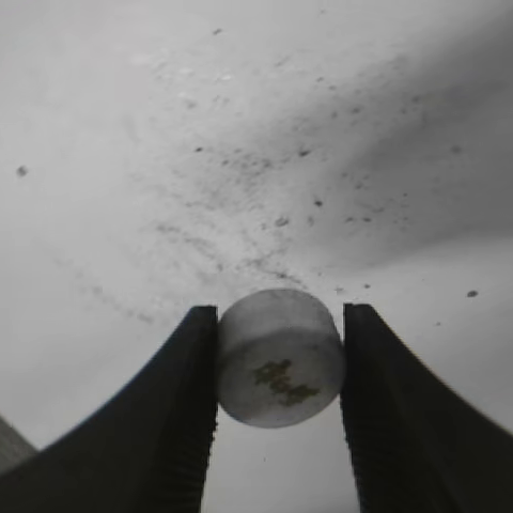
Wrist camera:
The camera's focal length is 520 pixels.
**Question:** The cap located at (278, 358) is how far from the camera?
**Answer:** about 10 cm

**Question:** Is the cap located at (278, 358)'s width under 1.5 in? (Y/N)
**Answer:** Y

